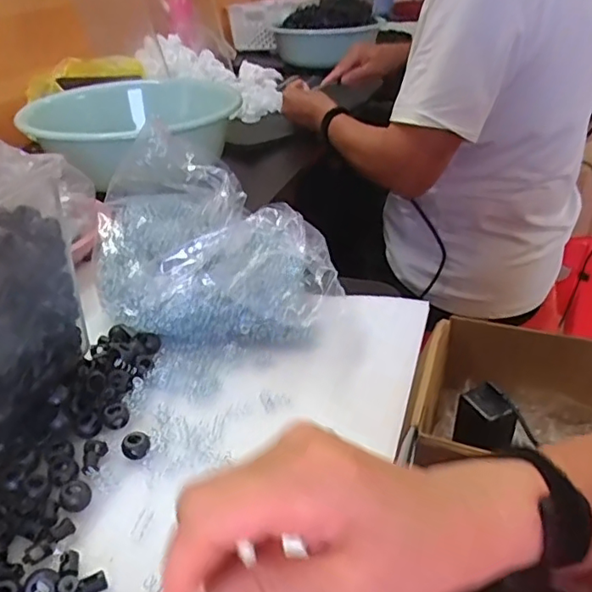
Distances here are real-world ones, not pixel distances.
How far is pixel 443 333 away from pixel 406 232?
0.693ft

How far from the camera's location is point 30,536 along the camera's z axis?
0.313 meters

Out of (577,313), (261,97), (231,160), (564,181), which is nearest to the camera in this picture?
(564,181)

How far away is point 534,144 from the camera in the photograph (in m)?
0.738

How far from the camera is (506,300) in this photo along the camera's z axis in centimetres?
86.3

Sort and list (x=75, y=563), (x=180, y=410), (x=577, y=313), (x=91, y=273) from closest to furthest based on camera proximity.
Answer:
(x=75, y=563) → (x=180, y=410) → (x=91, y=273) → (x=577, y=313)

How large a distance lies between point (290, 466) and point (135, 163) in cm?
37.3

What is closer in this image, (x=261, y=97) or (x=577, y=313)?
(x=261, y=97)

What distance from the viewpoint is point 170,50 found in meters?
1.125

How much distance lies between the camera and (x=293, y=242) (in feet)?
1.376

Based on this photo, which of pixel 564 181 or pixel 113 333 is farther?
pixel 564 181

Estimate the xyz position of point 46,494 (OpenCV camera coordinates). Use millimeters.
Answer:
(-147, 117, 330)

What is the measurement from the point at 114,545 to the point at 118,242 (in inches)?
10.55

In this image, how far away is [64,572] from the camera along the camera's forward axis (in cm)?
28.8

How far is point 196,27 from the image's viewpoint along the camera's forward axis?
1195 millimetres

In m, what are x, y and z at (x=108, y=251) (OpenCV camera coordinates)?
(-0.164, -0.039, 0.495)

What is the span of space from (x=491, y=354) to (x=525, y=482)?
1.718ft

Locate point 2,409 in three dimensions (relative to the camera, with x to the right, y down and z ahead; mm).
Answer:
(-187, 72, 358)

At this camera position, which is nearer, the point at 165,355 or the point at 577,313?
the point at 165,355

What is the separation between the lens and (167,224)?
51.4 centimetres

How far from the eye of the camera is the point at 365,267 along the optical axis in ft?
3.150

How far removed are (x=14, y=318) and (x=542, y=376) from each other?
2.096 feet

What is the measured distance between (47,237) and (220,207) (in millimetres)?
134
